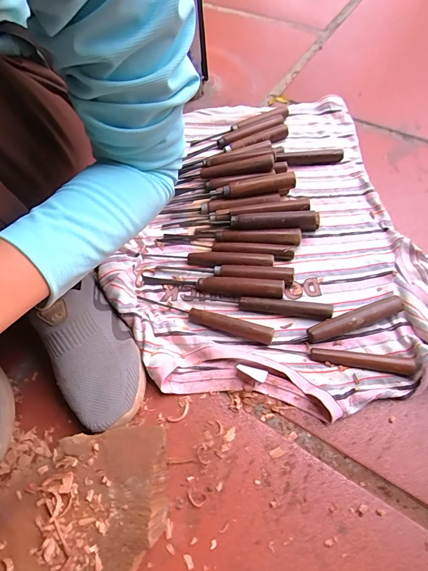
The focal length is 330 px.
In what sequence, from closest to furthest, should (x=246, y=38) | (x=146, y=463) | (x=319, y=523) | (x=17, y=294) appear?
(x=17, y=294)
(x=146, y=463)
(x=319, y=523)
(x=246, y=38)

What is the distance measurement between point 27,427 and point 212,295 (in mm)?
250

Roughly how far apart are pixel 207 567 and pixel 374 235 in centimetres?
42.6

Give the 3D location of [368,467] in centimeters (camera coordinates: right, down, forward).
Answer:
(15.3, 18.0, 32.4)

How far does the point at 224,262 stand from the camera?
0.43 m

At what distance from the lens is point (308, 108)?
613mm

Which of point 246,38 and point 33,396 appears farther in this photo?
point 246,38

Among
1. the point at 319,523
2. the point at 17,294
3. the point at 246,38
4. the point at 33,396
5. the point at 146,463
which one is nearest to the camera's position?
the point at 17,294

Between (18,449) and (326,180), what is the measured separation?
1.783 feet

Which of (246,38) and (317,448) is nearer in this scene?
(317,448)

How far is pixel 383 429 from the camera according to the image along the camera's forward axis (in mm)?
339

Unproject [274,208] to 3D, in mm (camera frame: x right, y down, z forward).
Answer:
(83, -106, 448)

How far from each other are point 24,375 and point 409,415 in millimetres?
427

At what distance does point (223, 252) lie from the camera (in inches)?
17.19

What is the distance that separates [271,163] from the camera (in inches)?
19.11

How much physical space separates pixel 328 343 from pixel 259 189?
9.07 inches

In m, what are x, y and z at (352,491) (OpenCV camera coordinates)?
(0.132, 0.197, 0.314)

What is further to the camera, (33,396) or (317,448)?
(33,396)

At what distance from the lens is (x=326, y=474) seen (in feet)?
1.05

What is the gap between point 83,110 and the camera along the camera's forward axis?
0.22m

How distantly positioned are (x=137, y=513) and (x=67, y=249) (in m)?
0.20

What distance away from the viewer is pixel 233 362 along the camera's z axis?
0.36 m

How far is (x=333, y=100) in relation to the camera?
0.60m
